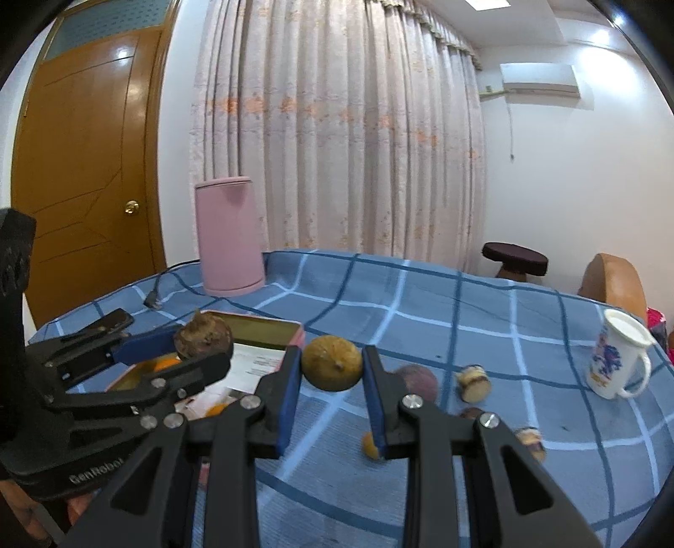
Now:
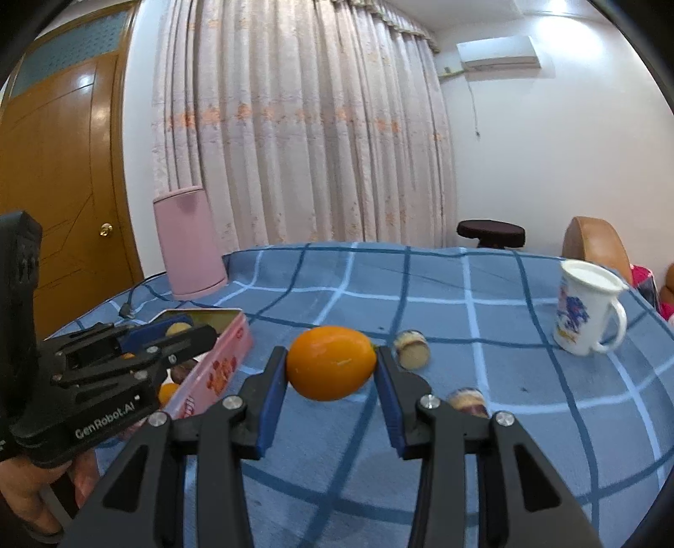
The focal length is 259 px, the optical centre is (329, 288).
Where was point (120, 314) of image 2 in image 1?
[145, 303]
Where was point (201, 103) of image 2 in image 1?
[246, 91]
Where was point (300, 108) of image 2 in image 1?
[344, 109]
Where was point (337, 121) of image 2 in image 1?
[380, 127]
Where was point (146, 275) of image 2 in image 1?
[171, 262]
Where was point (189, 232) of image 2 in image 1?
[233, 226]
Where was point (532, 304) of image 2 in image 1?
[569, 344]
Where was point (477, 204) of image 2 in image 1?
[503, 227]
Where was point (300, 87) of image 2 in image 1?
[347, 88]
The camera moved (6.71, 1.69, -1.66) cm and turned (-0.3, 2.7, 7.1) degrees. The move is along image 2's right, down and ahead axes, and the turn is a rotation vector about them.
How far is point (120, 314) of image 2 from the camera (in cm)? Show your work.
In image 1: (145, 303)
Lens distortion: too large to triangulate
Estimated depth ~ 39.6 cm
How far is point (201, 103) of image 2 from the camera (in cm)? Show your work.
In image 1: (246, 91)
Lens distortion: too large to triangulate
Estimated depth ~ 84.7 cm
